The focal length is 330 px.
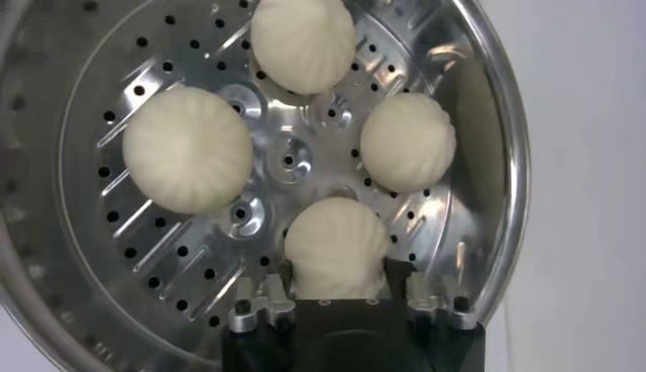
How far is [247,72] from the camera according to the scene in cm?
24.1

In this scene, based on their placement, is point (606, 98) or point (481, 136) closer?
point (481, 136)

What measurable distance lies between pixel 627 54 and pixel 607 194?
14.6 cm

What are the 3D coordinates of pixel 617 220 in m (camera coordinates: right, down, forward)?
(0.312, 0.031, 0.352)

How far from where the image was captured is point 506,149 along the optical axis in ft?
0.749

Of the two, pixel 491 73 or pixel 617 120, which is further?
pixel 617 120

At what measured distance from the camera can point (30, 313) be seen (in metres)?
0.132

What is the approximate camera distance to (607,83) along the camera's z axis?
1.169 feet

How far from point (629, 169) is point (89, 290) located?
48.9 centimetres

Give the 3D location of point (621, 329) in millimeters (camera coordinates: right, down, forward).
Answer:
(307, 142, 343)

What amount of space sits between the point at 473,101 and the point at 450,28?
0.181 feet

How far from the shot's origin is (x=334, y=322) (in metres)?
0.148

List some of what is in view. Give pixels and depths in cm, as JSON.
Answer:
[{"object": "steamer", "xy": [485, 152], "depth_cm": 24.2}]

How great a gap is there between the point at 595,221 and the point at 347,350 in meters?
0.371

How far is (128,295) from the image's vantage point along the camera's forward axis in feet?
0.656

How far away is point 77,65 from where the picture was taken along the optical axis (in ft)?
0.661

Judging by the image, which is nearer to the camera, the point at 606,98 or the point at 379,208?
the point at 379,208

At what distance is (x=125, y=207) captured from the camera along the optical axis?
20.8cm
